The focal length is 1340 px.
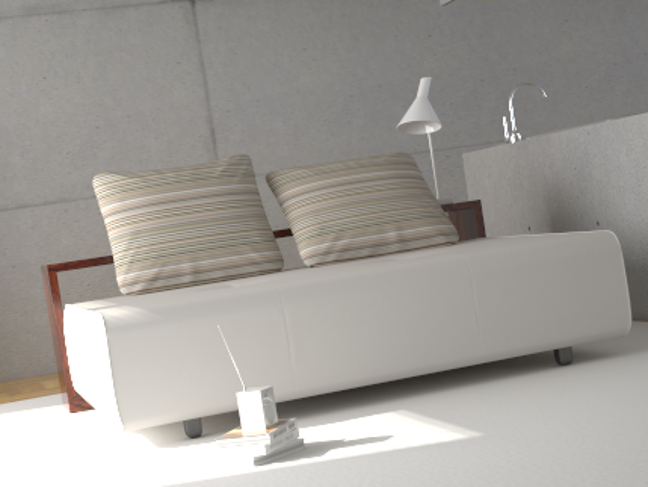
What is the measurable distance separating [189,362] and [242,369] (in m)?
0.20

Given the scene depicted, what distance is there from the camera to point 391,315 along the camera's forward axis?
517 cm

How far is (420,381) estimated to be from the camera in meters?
5.64

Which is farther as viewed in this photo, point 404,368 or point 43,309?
point 43,309

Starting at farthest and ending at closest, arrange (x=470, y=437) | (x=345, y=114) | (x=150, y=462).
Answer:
(x=345, y=114)
(x=150, y=462)
(x=470, y=437)

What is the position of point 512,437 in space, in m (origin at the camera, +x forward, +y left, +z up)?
(4.07, -0.58, -0.60)

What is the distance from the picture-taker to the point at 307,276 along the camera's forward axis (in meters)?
5.53

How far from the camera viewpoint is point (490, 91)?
31.5 ft

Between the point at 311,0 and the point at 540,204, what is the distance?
258cm

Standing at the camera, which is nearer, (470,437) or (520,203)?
(470,437)

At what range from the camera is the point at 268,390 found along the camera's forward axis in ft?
14.4

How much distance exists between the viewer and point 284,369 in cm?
504

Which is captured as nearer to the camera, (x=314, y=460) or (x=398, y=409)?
(x=314, y=460)

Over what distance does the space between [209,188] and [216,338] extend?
1610 millimetres

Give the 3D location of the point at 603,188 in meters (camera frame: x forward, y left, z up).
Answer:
(6.82, -1.44, 0.28)

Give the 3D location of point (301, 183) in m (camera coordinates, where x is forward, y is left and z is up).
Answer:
(6.61, 0.11, 0.29)

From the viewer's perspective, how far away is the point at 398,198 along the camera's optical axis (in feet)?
21.4

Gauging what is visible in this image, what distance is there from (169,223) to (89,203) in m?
2.65

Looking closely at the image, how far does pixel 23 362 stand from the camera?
8.68m

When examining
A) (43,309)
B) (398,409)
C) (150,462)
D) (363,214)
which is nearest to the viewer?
(150,462)

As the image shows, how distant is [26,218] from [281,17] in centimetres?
220

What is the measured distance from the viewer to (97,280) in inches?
347

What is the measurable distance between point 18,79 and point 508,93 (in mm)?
3432
